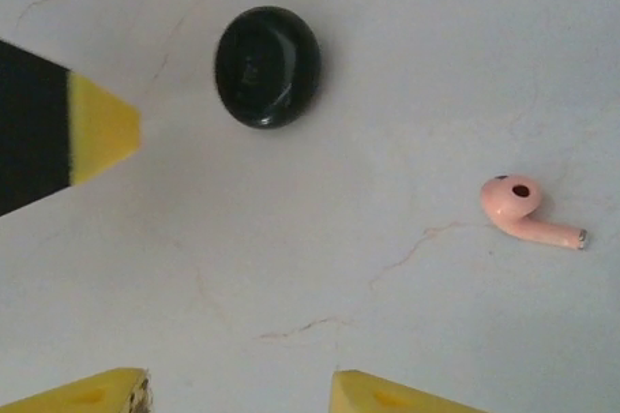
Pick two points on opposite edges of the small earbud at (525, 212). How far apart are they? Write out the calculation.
Physical span ≈ 2.8 cm
Edges: (492, 180), (559, 246)
Span in pixels = √((559 − 492)² + (246 − 180)²) = 94 px
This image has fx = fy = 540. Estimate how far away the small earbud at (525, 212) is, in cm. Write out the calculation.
Distance = focal length × physical span ÷ span in pixels = 540 × 2.8 ÷ 94 = 16.1 cm
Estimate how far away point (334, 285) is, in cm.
20.8
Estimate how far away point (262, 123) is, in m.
0.215
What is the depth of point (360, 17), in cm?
21.4
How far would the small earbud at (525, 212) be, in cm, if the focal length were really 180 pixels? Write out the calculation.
Distance = focal length × physical span ÷ span in pixels = 180 × 2.8 ÷ 94 = 5.4 cm
